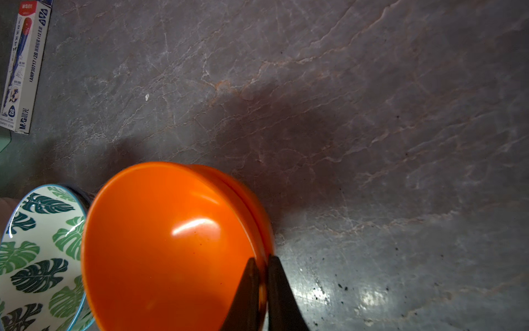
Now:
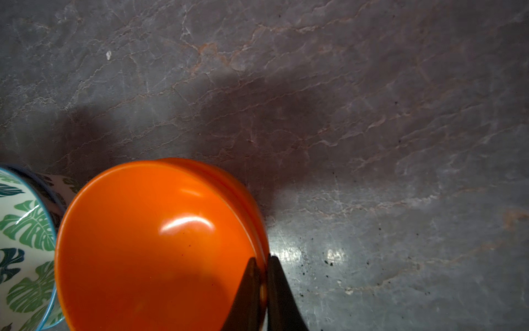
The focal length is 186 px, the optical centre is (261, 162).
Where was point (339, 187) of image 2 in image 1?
[347, 203]
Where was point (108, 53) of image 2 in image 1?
[147, 95]
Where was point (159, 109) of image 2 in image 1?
[182, 137]
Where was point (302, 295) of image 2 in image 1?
[316, 323]
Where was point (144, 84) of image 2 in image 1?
[172, 118]
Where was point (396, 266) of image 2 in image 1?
[421, 294]
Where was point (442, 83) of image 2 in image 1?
[444, 94]
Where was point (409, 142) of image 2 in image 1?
[417, 155]
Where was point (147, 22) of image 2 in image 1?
[176, 69]
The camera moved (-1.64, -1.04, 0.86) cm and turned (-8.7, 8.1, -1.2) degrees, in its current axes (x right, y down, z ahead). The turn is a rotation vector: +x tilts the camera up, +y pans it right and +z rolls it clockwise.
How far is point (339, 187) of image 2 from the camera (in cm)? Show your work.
Match in image 1: (347, 203)
Lens distortion: small
Corrected for the turn = (347, 203) rotated by (8.7, -8.1, 1.2) degrees = (315, 174)
Disparity in x = 315 − 339 = -24 px
Pixels from centre = 315 − 261 = 54 px
Depth = (focal length × move right − pixels from centre × move ahead) ÷ disparity = (186 × (-1.64) − 54 × 0.86) ÷ (-24) = (-305.04 − 46.44) ÷ (-24) = -351.48 ÷ (-24) = 14.6 cm
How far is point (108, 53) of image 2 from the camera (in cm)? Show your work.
Match in image 1: (147, 95)
Lens distortion: small, but non-square pixels can throw off triangulation
Depth ≈ 17.1 cm
